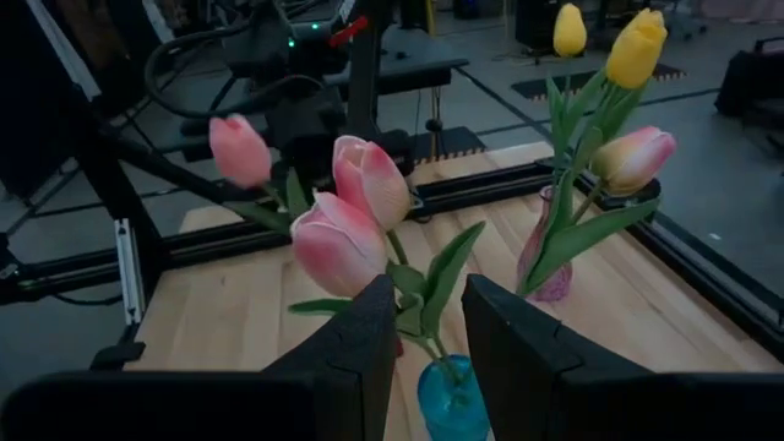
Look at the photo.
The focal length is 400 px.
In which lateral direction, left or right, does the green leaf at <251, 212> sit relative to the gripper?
left
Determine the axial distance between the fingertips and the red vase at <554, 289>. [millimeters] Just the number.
344
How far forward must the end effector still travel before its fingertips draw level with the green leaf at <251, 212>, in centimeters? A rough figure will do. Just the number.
20
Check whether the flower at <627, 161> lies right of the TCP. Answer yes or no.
Yes.
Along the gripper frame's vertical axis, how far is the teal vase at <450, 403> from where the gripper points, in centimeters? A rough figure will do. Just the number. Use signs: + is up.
-20
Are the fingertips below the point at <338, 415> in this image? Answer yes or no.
No.
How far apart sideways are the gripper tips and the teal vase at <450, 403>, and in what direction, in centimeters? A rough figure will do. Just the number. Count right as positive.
3
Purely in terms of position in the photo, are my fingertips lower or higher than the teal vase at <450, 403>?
Higher.
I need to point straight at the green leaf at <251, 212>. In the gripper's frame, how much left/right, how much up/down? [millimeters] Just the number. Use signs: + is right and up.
(-125, -48)
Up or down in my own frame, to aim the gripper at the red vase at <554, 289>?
down
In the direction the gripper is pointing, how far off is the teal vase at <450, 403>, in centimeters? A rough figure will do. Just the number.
16
